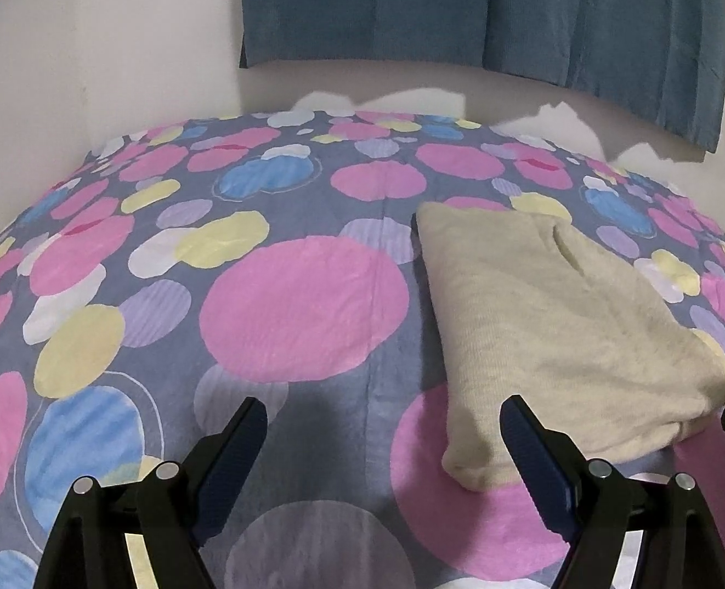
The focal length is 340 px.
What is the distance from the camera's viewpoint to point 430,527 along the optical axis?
11.7 centimetres

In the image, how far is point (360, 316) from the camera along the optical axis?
218mm

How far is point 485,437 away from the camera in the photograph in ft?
0.39

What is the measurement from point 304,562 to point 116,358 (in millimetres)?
174

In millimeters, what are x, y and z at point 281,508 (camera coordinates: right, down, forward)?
(-37, 93, 123)

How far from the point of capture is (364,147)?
0.51m

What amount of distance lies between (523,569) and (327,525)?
91 millimetres

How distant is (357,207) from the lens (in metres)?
0.35

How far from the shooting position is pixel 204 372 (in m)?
0.18

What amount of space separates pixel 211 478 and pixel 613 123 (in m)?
1.07

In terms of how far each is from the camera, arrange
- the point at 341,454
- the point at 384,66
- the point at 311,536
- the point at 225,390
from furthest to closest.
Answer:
the point at 384,66, the point at 225,390, the point at 341,454, the point at 311,536

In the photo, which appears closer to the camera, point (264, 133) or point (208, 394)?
point (208, 394)

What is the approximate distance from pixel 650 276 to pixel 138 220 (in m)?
0.60

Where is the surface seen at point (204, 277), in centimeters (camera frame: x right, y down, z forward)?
(-12.8, -1.5, 24.9)

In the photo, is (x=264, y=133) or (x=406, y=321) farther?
(x=264, y=133)

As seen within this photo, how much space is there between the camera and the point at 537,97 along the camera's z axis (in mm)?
648

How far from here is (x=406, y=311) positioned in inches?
8.87

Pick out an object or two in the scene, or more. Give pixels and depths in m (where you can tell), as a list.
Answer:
- white wall [96, 43]
- teal curtain [491, 4]
- spotted bedcover [299, 317]: 0.216 m
- beige garment [545, 328]
